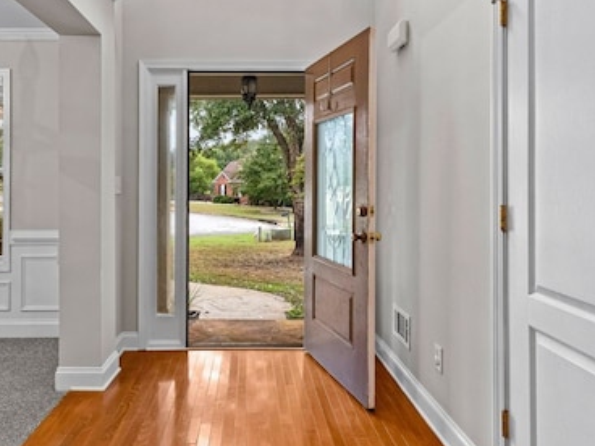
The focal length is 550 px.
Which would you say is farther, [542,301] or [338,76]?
[338,76]

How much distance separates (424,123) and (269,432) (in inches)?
70.9

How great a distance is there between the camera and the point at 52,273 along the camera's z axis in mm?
4343

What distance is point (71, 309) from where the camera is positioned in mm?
3302

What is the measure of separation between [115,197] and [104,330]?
34.5 inches

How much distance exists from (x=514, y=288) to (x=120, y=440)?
1.92 meters

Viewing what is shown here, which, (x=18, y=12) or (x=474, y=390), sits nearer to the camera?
(x=474, y=390)

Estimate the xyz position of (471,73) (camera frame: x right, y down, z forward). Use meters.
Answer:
(0.75, -0.65, 2.43)

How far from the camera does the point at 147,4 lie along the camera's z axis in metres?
3.85

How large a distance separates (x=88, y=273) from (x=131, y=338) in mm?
879

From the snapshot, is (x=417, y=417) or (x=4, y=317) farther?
(x=4, y=317)

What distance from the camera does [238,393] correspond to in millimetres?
3301

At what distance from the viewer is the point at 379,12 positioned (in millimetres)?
3912

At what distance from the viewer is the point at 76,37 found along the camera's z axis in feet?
10.5

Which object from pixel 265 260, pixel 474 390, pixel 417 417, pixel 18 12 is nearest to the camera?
pixel 474 390

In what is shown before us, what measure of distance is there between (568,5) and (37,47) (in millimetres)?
3865

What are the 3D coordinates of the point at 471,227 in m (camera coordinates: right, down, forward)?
(0.75, 0.01, 2.49)

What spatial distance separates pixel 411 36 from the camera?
3188 mm

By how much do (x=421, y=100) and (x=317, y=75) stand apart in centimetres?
92

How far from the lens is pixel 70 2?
2614mm

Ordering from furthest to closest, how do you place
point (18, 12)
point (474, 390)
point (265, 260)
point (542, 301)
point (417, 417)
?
1. point (265, 260)
2. point (18, 12)
3. point (417, 417)
4. point (474, 390)
5. point (542, 301)

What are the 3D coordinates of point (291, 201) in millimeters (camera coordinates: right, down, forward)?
(-116, -386, 9479)

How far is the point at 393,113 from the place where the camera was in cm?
356
